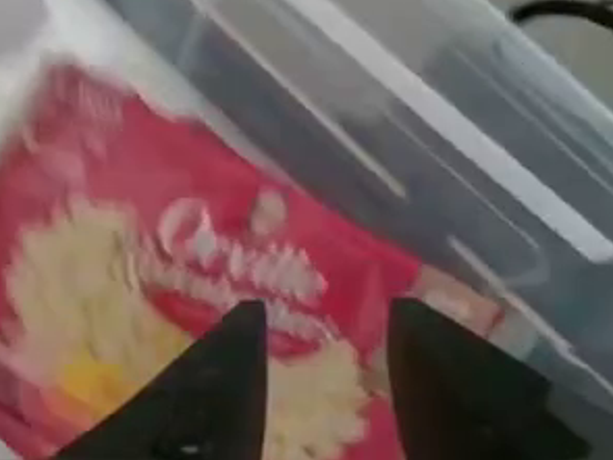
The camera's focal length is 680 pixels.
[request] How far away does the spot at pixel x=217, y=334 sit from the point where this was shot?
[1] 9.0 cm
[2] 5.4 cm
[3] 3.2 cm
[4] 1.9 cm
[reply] 1
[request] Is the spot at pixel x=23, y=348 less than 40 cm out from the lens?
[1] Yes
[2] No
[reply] 1
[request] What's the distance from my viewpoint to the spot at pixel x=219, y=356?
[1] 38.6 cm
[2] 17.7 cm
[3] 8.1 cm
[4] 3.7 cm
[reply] 3
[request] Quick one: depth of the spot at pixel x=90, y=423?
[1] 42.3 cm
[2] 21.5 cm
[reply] 2
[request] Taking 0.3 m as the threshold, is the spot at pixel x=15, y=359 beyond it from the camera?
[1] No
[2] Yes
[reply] 1
